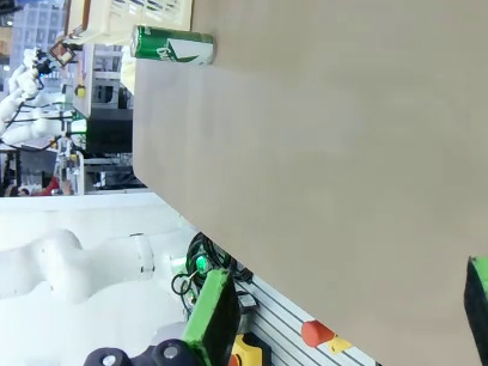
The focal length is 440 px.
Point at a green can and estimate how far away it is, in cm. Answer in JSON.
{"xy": [172, 44], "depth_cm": 60.2}
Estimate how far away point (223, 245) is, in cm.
63.8
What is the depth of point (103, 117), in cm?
241.3
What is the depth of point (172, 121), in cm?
83.6
